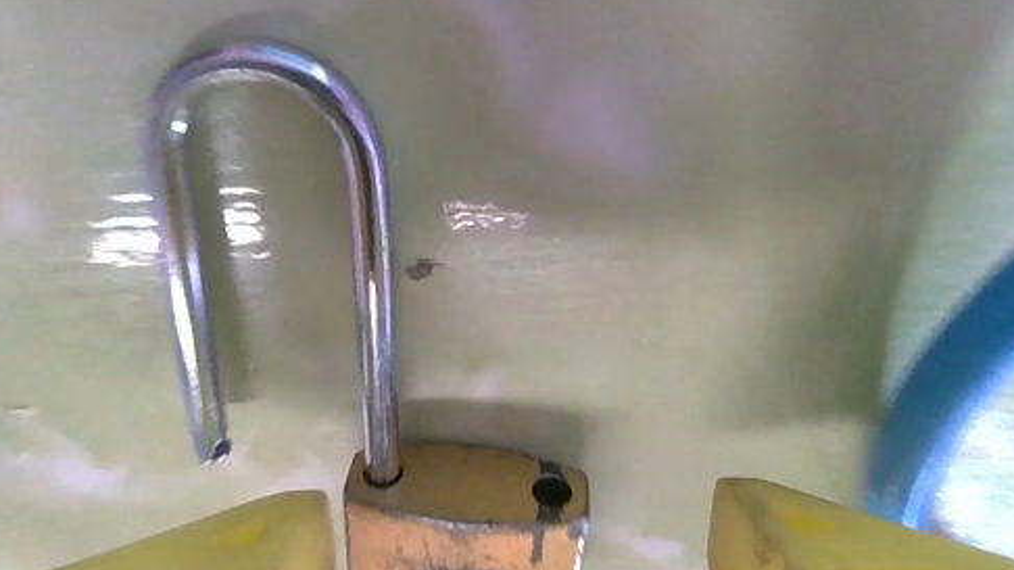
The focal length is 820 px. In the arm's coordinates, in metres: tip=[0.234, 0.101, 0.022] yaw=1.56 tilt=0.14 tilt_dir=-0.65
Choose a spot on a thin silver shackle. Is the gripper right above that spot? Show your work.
Thin silver shackle: at (247, 59)
Spot straight below the gripper: (525, 477)
Offset right in the image ≈ -0.026 m
Offset up in the image ≈ 0.052 m
Image right, in the arm's axes = (cos(yaw), sin(yaw)) = (cos(1.56), sin(1.56)) = (0.011, 1.000)
Image up, in the arm's axes = (-sin(yaw), cos(yaw)) = (-1.000, 0.011)
Move = offset right * image right + offset up * image up = -0.026 * (0.011, 1.000) + 0.052 * (-1.000, 0.011) = (-0.052, -0.025) m
New position = tip + move = (0.234, 0.101) + (-0.052, -0.025) = (0.182, 0.076) m
Length of the move = sqrt((-0.052)^2 + (-0.025)^2) = 0.058 m
Lined up (within 0.02 m)? 0.058 >= 0.02, so no
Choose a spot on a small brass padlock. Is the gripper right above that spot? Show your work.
Small brass padlock: at (466, 533)
Spot straight below the gripper: (525, 477)
Offset right in the image ≈ -0.007 m
Offset up in the image ≈ -0.004 m
Image right, in the arm's axes = (cos(yaw), sin(yaw)) = (cos(1.56), sin(1.56)) = (0.011, 1.000)
Image up, in the arm's axes = (-sin(yaw), cos(yaw)) = (-1.000, 0.011)
Move = offset right * image right + offset up * image up = -0.007 * (0.011, 1.000) + (-0.004) * (-1.000, 0.011) = (0.004, -0.007) m
New position = tip + move = (0.234, 0.101) + (0.004, -0.007) = (0.238, 0.094) m
Length of the move = sqrt(0.004^2 + (-0.007)^2) = 0.008 m
Lined up (within 0.02 m)? 0.008 < 0.02, so yes
